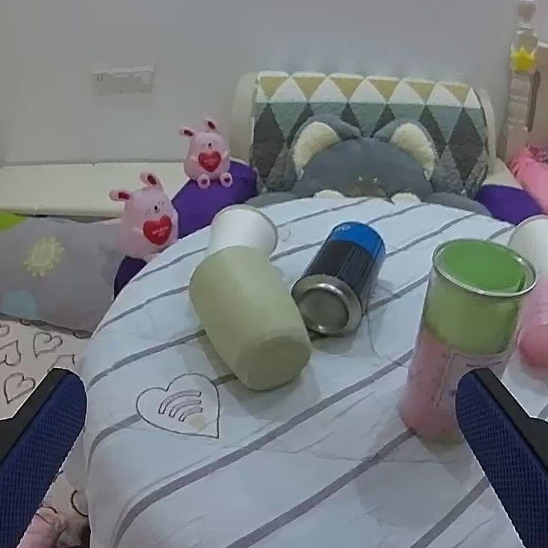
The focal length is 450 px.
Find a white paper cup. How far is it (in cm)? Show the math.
Location: (239, 225)
Opposite edges: (210, 228), (278, 232)
Apparent size = sqrt((278 - 210)**2 + (232 - 228)**2) = 68 px
Real size ~ 6.9 cm
Depth = focal length * real size / apparent size = 450 * 6.9 / 68 = 45.7 cm
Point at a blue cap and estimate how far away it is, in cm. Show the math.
Location: (352, 232)
Opposite edges: (335, 228), (384, 247)
Apparent size = sqrt((384 - 335)**2 + (247 - 228)**2) = 53 px
Real size ~ 5.3 cm
Depth = focal length * real size / apparent size = 450 * 5.3 / 53 = 45.0 cm
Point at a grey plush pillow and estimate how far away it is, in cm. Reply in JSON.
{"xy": [49, 271], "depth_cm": 105.6}
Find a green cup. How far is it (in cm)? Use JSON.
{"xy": [478, 287], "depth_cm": 24.8}
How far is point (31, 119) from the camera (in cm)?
155.3
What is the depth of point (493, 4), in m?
1.09
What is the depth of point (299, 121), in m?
1.19
